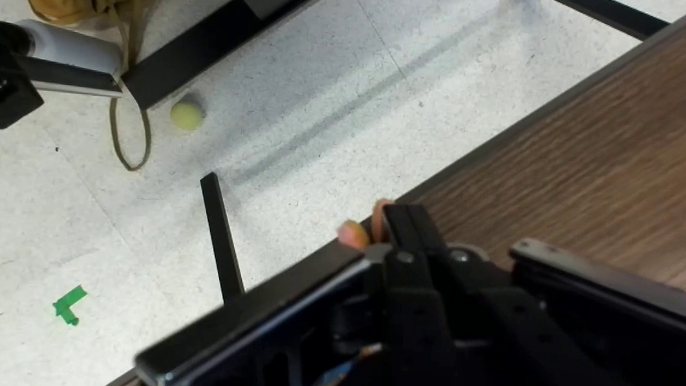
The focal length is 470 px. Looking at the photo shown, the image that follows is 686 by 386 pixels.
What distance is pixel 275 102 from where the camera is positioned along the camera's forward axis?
2.950 feet

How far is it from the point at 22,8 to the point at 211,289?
63.7 centimetres

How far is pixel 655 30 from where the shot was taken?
1.857 ft

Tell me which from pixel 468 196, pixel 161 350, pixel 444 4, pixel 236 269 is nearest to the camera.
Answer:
pixel 161 350

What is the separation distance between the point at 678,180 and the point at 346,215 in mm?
770

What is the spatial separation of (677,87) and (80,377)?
1.16m

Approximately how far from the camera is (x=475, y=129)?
91.0cm

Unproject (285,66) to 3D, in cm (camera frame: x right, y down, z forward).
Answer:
(-10.8, -23.7, 88.5)

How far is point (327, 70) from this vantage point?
886mm

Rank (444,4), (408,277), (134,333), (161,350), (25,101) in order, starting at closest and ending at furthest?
1. (161,350)
2. (408,277)
3. (25,101)
4. (444,4)
5. (134,333)

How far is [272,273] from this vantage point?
3.188 feet

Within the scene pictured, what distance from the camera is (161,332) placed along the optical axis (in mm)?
995

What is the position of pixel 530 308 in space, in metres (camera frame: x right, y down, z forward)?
(0.039, 0.024, 0.100)

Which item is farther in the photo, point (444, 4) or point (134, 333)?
point (134, 333)

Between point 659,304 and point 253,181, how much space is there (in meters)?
0.87

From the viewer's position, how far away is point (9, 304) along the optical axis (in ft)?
3.20

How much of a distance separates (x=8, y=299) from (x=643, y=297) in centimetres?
117.3

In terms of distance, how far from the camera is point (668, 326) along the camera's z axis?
98mm

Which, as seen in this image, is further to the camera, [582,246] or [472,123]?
[472,123]

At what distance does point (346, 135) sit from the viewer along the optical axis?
0.91 meters

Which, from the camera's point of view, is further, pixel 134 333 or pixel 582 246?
pixel 134 333

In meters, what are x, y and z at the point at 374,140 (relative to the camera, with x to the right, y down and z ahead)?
(0.059, -0.101, 0.914)

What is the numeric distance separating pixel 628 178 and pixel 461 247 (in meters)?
0.09
